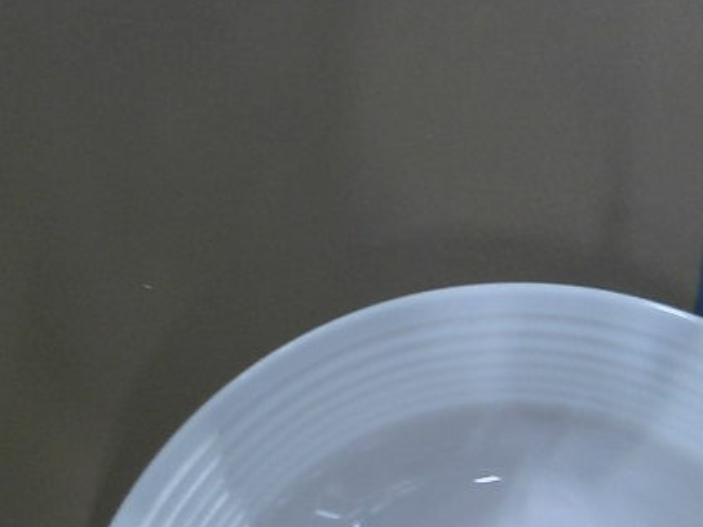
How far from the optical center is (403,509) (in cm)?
21.2

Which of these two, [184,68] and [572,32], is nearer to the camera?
[572,32]

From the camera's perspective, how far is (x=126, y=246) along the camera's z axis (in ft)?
0.79

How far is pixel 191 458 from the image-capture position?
20.1cm

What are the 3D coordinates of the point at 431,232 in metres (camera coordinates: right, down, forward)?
(0.023, -0.009, 0.224)

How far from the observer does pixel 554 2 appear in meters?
0.22

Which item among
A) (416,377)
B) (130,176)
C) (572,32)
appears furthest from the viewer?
(130,176)

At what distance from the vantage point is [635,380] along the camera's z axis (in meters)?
0.19

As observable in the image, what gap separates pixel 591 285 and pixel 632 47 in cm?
7.0

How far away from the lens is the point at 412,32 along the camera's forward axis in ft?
0.76

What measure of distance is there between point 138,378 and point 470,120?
0.12 meters

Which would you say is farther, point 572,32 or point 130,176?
point 130,176

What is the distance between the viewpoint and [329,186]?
231mm

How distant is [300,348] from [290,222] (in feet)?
0.16

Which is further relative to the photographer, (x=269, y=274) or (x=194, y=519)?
(x=269, y=274)

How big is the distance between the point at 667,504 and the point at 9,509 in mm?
190

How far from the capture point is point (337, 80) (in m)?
0.23

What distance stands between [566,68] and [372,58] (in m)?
0.06

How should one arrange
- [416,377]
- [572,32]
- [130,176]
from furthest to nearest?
1. [130,176]
2. [572,32]
3. [416,377]

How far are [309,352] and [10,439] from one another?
0.348 ft

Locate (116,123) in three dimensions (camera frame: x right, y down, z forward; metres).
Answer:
(-0.073, -0.044, 0.245)

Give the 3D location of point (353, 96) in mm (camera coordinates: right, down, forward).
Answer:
(1, -50, 233)

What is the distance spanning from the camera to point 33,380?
24.0 centimetres
